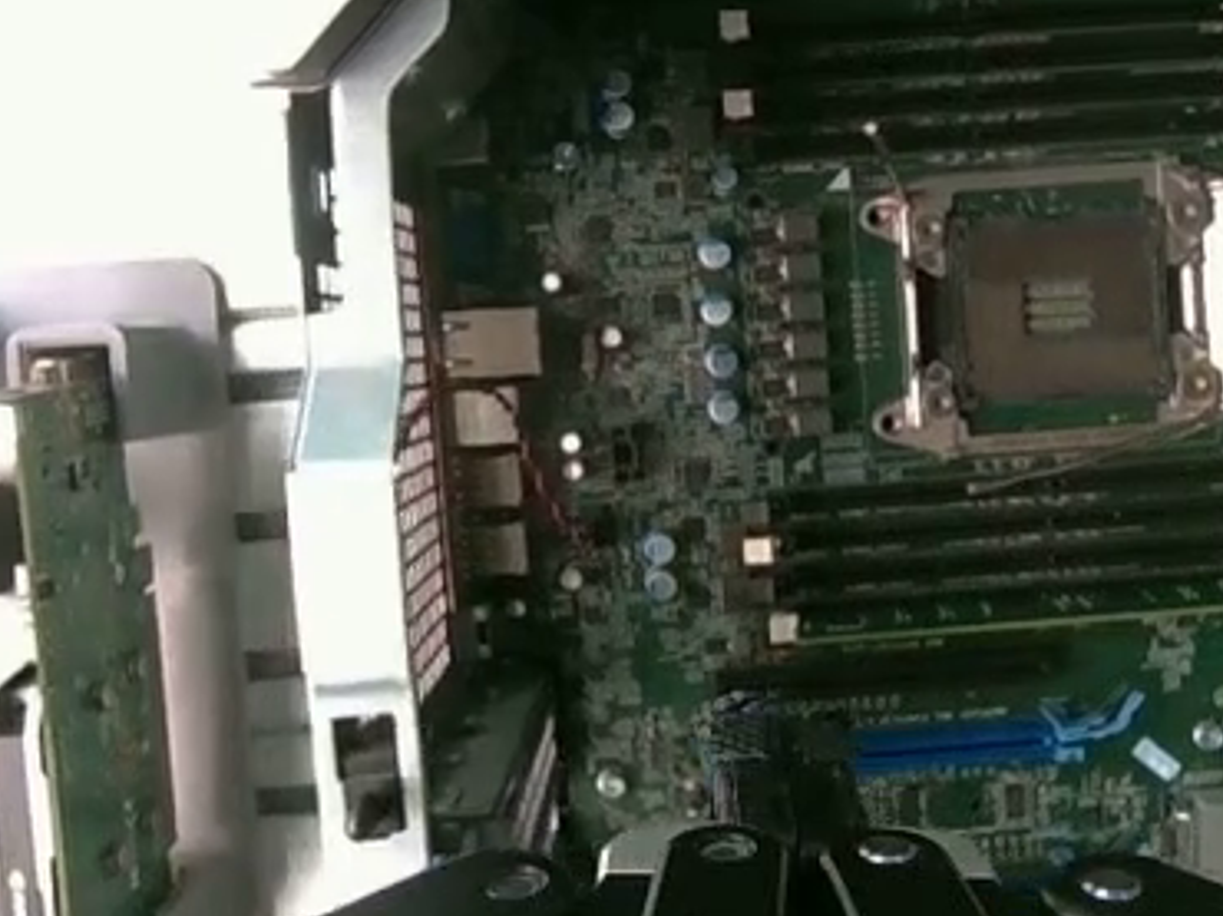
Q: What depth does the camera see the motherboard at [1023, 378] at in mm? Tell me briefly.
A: Close to 352 millimeters.
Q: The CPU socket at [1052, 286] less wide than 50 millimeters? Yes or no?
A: No
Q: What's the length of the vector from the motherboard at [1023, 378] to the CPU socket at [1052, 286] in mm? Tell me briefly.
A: The distance is about 26 millimeters.
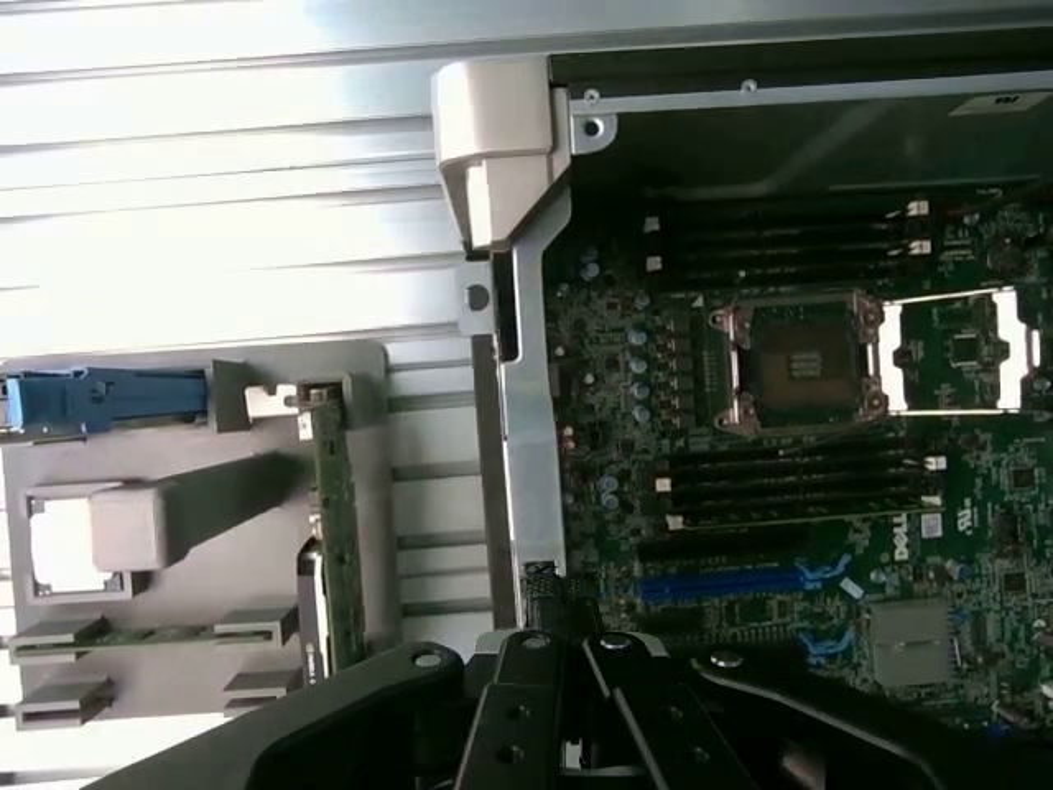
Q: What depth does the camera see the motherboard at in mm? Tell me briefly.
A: Close to 353 millimeters.
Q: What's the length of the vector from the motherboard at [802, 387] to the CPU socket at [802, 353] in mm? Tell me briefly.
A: The distance is about 19 millimeters.
